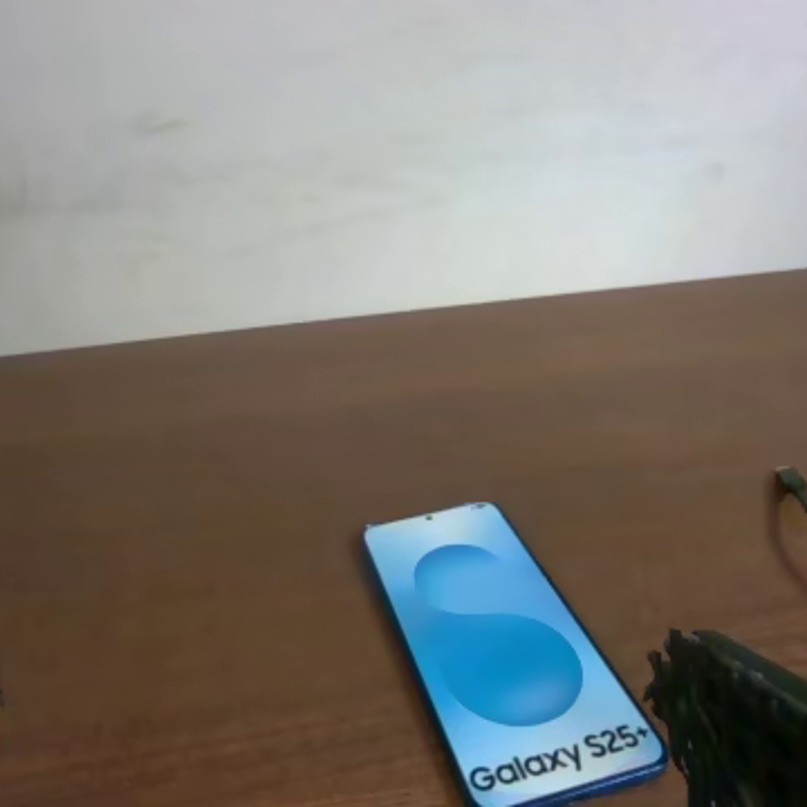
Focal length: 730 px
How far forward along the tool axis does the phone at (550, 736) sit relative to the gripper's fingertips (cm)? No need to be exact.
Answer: 12 cm
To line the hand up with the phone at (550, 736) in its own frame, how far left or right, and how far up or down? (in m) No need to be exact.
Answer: right by 0.08 m / down by 0.16 m
